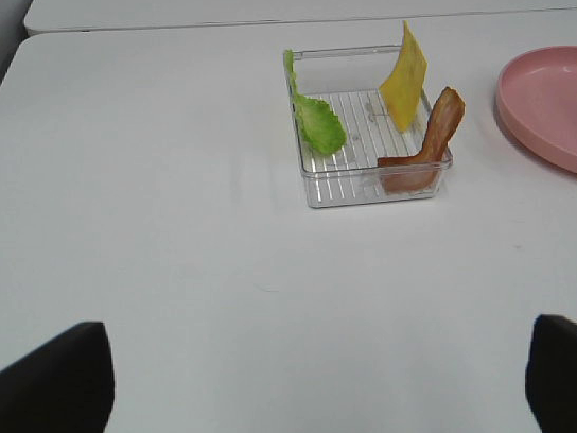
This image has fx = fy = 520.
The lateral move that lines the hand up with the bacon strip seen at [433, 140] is 10.8 cm to the right.
